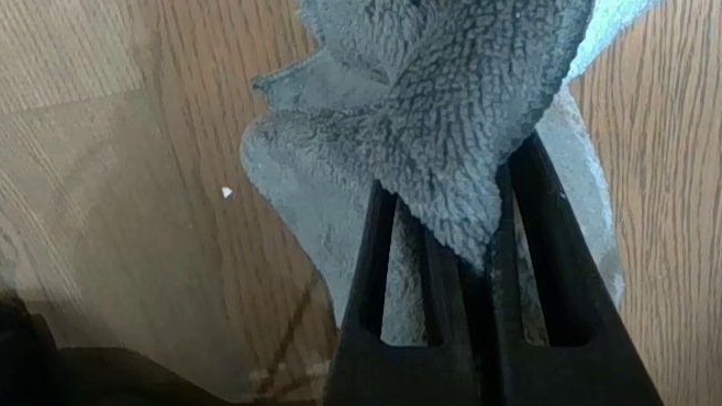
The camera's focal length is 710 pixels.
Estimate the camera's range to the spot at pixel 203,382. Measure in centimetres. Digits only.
57.5
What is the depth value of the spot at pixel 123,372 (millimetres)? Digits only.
572
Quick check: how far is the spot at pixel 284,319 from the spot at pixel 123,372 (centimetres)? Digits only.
13.8
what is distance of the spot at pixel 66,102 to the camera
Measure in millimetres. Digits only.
472
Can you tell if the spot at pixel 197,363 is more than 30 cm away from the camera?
Yes.
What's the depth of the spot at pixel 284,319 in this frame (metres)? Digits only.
0.545
